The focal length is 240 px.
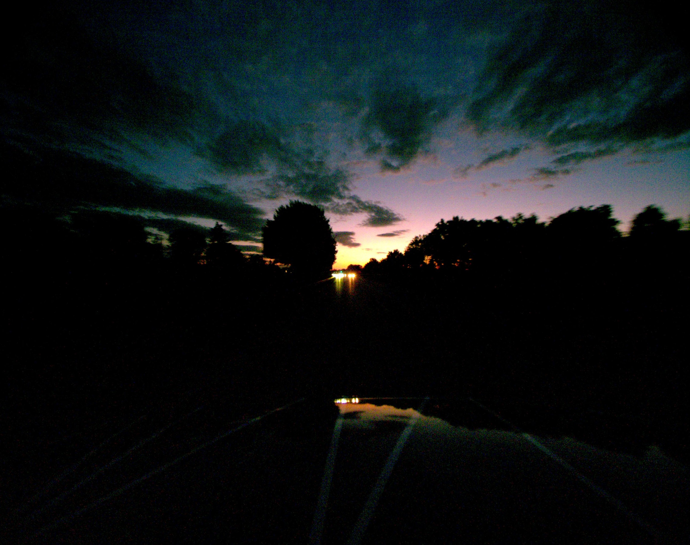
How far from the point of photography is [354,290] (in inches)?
844

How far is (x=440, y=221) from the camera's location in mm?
51512

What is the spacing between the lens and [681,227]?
82.7 feet

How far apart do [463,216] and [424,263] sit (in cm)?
1459

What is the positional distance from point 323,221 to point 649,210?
124 feet

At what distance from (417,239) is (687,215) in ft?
136

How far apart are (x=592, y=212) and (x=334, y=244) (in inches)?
1777

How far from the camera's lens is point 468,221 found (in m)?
41.4

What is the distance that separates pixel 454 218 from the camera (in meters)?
48.9

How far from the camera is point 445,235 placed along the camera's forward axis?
48.3 metres

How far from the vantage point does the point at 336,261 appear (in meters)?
67.1

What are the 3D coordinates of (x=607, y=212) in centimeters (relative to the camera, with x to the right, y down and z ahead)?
(4094, -980, 3793)

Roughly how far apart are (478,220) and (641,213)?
17.6 meters

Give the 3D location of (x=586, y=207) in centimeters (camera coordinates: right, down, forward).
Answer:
(4524, -1268, 4559)

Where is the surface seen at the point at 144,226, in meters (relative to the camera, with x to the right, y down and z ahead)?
(-33.10, -7.97, 39.70)

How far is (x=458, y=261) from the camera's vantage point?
154 feet

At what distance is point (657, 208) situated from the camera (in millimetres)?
26147

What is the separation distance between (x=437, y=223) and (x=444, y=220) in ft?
5.12
